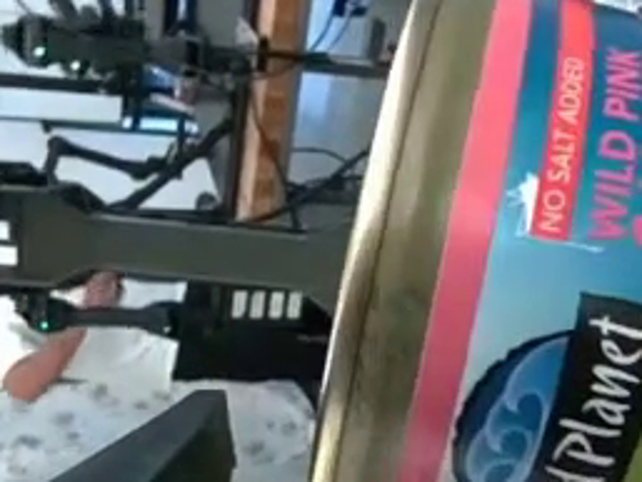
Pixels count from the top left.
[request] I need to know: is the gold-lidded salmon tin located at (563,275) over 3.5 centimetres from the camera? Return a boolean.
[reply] true
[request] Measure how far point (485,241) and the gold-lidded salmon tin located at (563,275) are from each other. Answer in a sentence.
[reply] Measured in 3D, the distance from point (485,241) to the gold-lidded salmon tin located at (563,275) is 0.8 centimetres.
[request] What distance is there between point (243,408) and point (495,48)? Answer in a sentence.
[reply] Measured point to point, point (243,408) and point (495,48) are 374.2 centimetres apart.
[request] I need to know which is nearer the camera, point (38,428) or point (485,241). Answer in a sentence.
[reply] In the depth comparison of point (38,428) and point (485,241), the closer one is point (485,241).
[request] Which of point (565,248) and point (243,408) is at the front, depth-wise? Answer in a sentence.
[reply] From the camera's viewpoint, the closer of point (565,248) and point (243,408) is point (565,248).
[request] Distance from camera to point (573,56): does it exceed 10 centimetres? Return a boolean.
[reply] false
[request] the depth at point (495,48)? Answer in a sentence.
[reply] Point (495,48) appears at a camera distance of 8.2 centimetres.
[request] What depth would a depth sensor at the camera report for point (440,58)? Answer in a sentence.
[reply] Measured from the camera, point (440,58) is 8.2 centimetres away.
